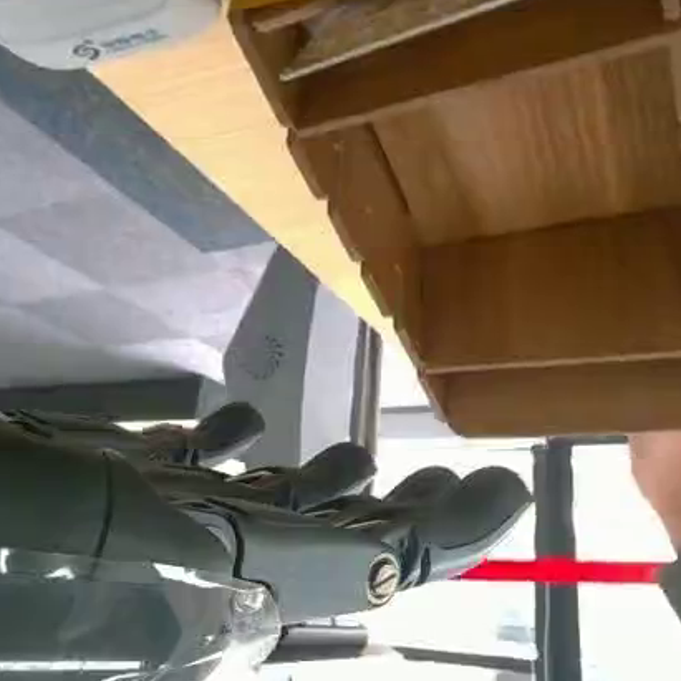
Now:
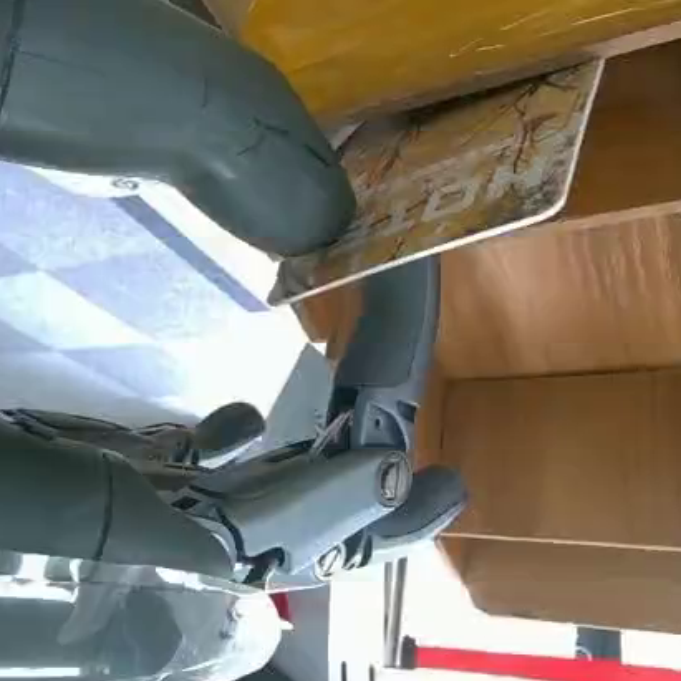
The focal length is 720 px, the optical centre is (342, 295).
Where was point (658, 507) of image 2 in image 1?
[603, 330]
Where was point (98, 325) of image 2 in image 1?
[48, 275]
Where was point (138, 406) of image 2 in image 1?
[99, 359]
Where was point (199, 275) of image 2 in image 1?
[151, 218]
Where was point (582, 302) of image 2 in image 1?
[537, 165]
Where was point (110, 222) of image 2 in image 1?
[55, 167]
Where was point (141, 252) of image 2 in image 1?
[89, 196]
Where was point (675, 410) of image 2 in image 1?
[615, 254]
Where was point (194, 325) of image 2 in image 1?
[148, 269]
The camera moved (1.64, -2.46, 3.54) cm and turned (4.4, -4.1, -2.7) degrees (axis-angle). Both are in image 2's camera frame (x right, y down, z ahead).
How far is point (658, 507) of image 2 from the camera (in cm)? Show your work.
Match in image 1: (603, 330)
Lens distortion: small
With the camera's turn undone = (603, 330) rotated by (-4.4, 4.1, 2.7) degrees = (662, 402)
Parallax in y = 402 - 507 = -105 px
Pixels from centre = 402 - 295 = 107 px
Depth = (focal length × move down - pixels from centre × move ahead) / parallax = (720 × (-2.46) - 107 × 3.54) / (-105) = (-1771.2 - 378.78) / (-105) = -2149.98 / (-105) = 20.5 cm
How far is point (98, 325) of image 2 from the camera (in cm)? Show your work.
Match in image 1: (48, 275)
Lens distortion: small
With the camera's turn undone = (48, 275) rotated by (-4.4, 4.1, 2.7) degrees = (106, 318)
Parallax in x = 106 - 98 = 8 px, too small to triangulate
Depth ≈ 237.8 cm
